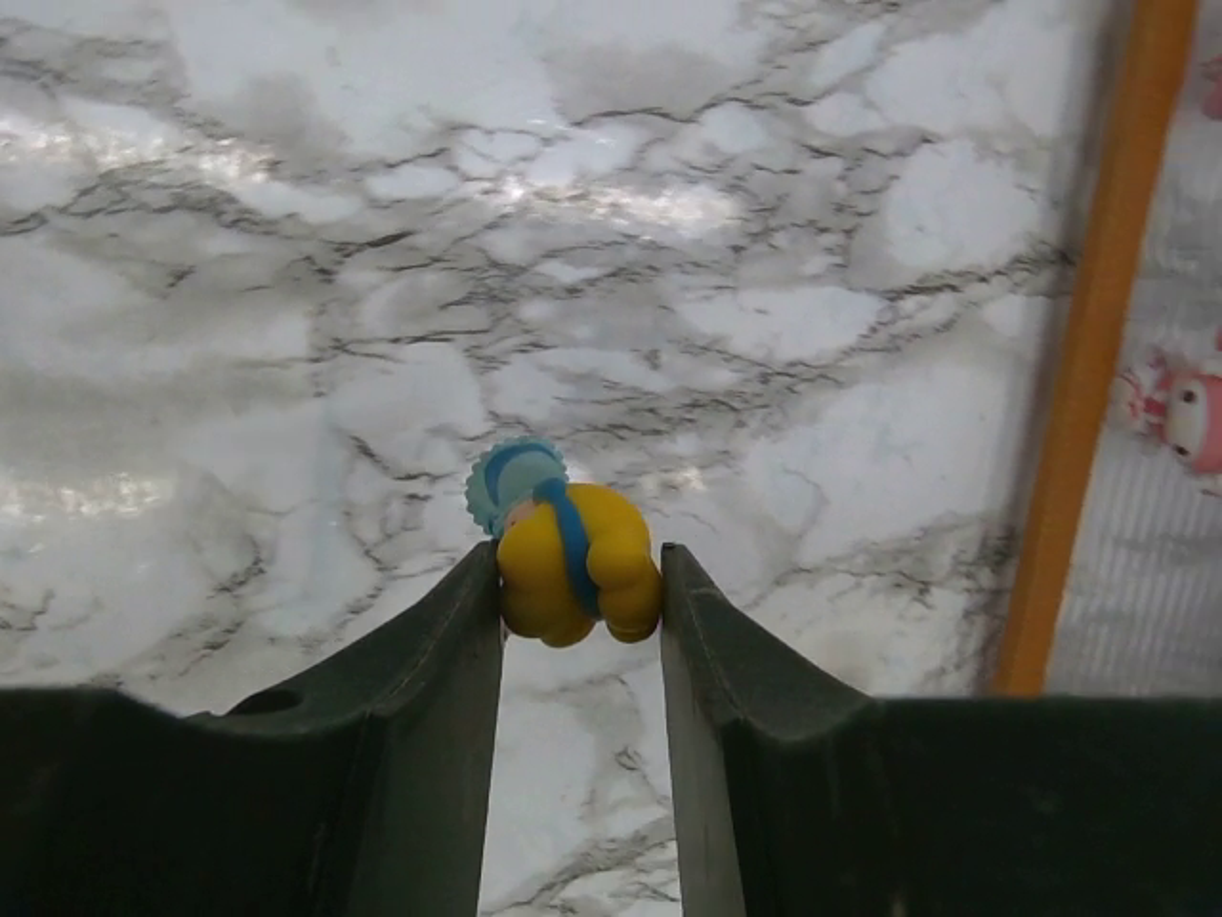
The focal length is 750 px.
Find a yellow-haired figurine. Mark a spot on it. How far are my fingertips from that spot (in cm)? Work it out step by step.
Where the fingertips would meet: at (584, 562), depth ≈ 14.9 cm
Yellow-haired figurine: at (575, 554), depth ≈ 13.0 cm
Ahead = object depth - fingertip depth = 13.0 - 14.9 = -1.9 cm
Right of the fingertips ≈ -0.1 cm
Down from the fingertips ≈ -0.4 cm
Total distance = sqrt(ahead^2 + right^2 + down^2) = sqrt((-1.9)^2 + (-0.1)^2 + (-0.4)^2) = 1.9 cm
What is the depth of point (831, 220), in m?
0.243
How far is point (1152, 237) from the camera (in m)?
0.290
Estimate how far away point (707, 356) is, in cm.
24.3
